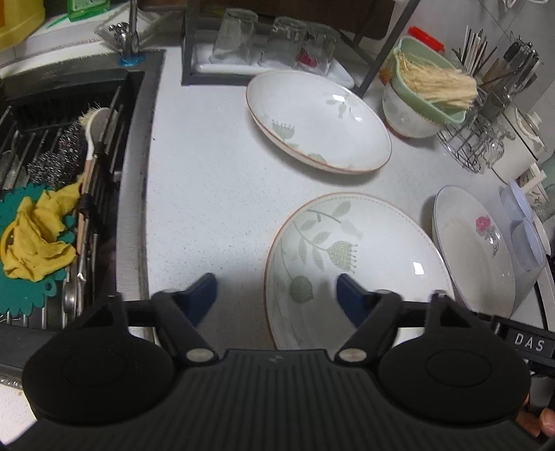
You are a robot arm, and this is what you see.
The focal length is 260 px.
If I'm looking through this camera, how far away is point <391, 105>? 0.332 metres
If I'm looking through this camera, how far away is point <387, 390>? 0.045 metres
If I'm looking through this camera, how far away is point <126, 148>? 0.214 metres
If I'm looking through this camera, how far away is point <229, 14>? 0.267 metres
If I'm looking through this camera, how far away is point <73, 285>? 0.188 metres
